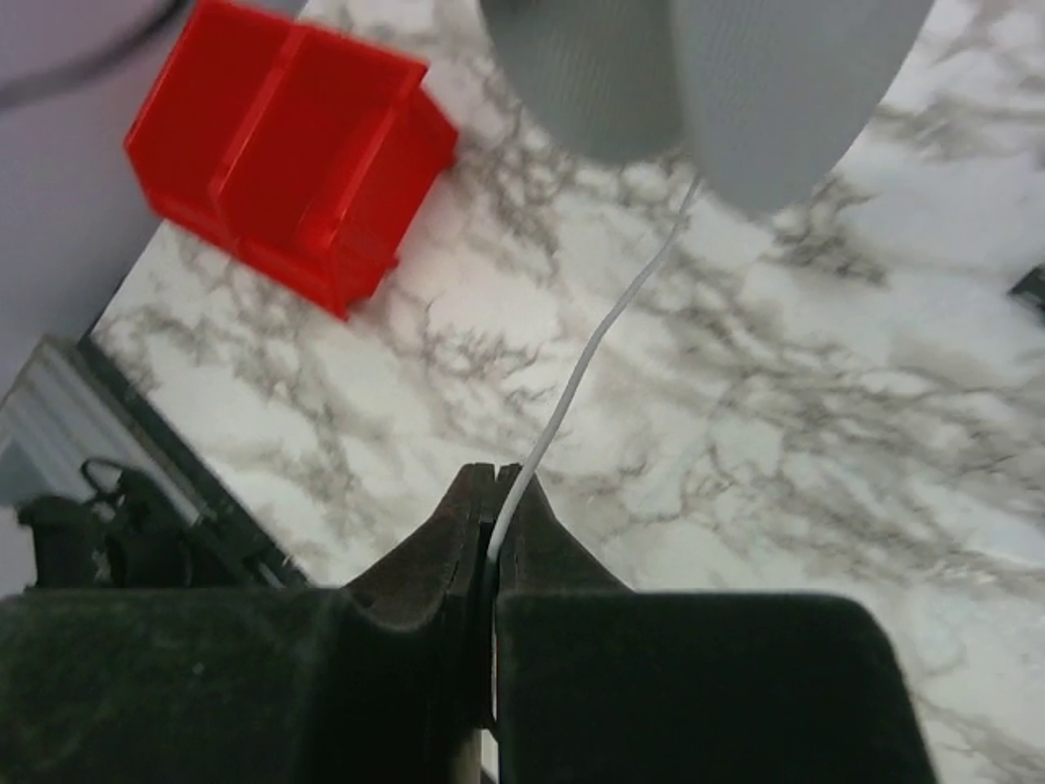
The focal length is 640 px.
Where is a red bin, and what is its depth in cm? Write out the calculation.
Location: (288, 139)
Endpoints: (231, 252), (349, 38)
Size in the image = √((349 - 231)² + (252 - 38)²) = 244 px
Physical size ≈ 18.1 cm
Depth = focal length · physical size / size in the image = 640 · 18.1 / 244 = 47.5 cm
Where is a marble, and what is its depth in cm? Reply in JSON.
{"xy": [810, 409], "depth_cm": 36.9}
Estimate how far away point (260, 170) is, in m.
0.48
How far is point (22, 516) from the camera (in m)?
0.38
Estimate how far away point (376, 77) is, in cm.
44.6
